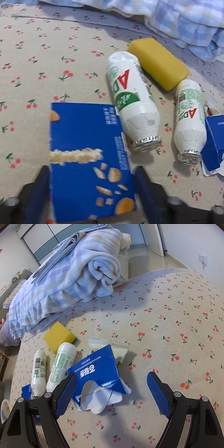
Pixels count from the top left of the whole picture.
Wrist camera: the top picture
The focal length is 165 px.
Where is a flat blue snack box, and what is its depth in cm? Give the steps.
Location: (88, 158)
Edge pixels: (49, 163), (127, 157)
Size in the image = sqrt((127 - 49)^2 + (163 - 157)^2) = 78 px
Physical size ≈ 5.7 cm
Depth = focal length * physical size / size in the image = 165 * 5.7 / 78 = 12.1 cm
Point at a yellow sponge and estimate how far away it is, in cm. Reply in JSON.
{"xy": [158, 64], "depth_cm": 19.0}
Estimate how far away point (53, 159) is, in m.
0.109
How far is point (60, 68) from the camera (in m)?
0.184
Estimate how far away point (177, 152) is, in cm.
16.5
